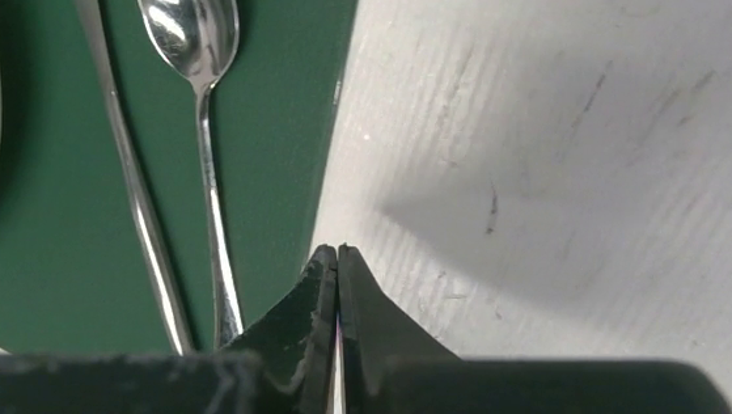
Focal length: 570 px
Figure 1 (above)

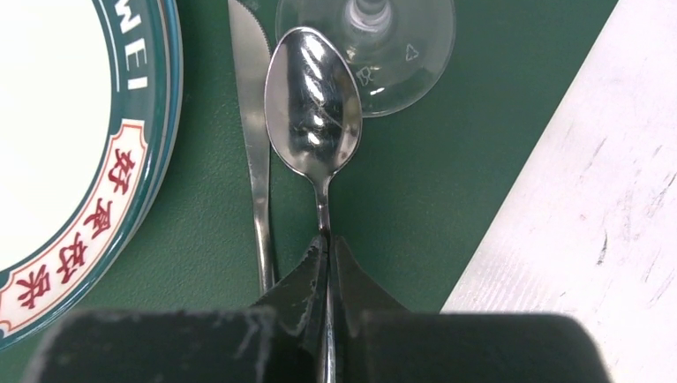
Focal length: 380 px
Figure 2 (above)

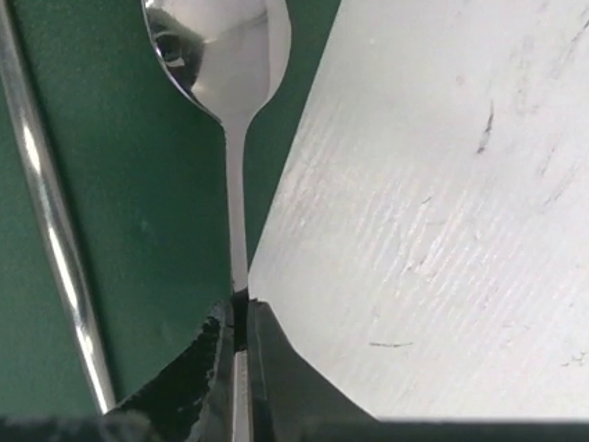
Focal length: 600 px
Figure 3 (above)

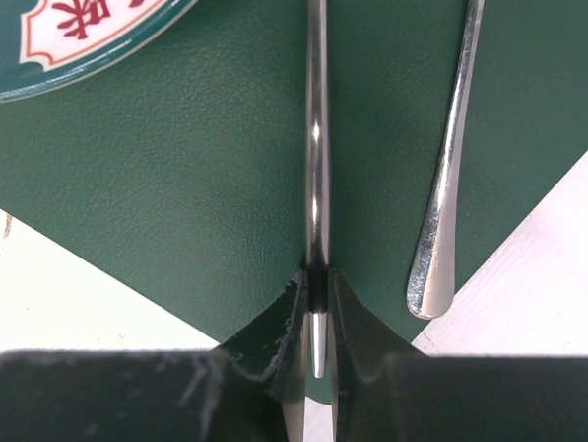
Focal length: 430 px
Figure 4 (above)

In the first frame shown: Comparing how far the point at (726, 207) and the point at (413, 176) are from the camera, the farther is the point at (413, 176).
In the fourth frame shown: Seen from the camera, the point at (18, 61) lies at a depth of 10.6 cm.
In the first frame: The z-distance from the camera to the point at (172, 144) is 19.0 cm.
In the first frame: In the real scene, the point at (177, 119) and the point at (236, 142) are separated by 2.4 cm, point to point.
